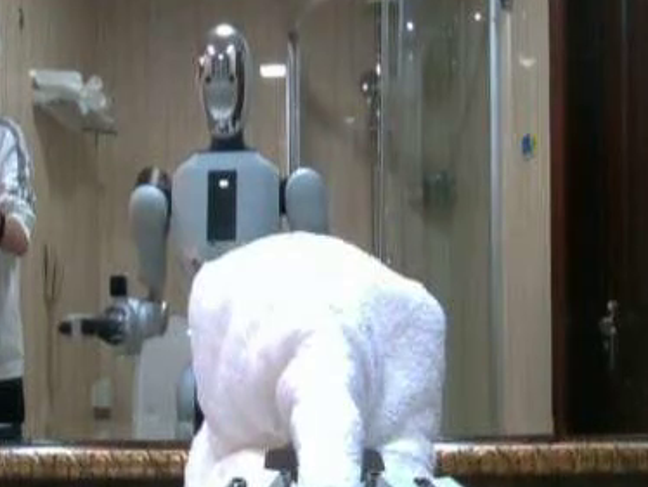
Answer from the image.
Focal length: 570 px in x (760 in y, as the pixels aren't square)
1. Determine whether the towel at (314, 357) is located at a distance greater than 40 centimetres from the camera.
nope
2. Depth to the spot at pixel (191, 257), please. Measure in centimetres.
Estimated at 140.7 centimetres.
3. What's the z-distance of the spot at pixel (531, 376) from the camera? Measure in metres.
Looks like 1.962 metres.
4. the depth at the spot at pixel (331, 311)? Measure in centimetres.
The camera is 21.5 centimetres from the spot at pixel (331, 311).
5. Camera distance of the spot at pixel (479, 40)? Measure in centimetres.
The camera is 241.4 centimetres from the spot at pixel (479, 40).
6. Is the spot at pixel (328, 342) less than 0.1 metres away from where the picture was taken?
nope
